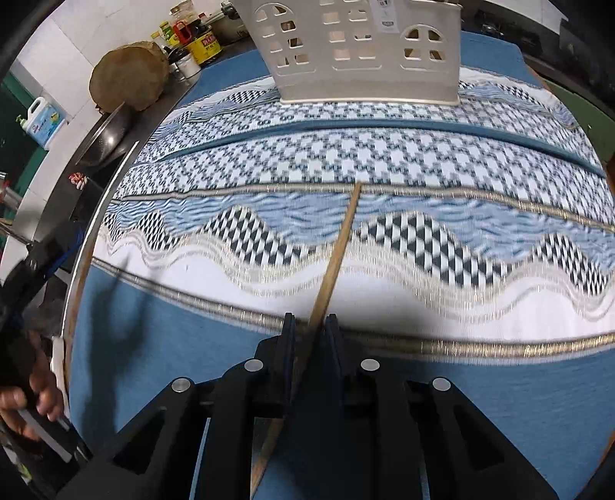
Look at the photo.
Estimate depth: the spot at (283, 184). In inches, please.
7 inches.
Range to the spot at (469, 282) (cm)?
11 centimetres.
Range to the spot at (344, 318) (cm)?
13 centimetres.
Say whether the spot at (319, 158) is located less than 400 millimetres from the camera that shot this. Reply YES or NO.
YES.
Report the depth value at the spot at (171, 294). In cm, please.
18 centimetres.
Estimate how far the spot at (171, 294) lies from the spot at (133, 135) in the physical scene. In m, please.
0.62 metres.
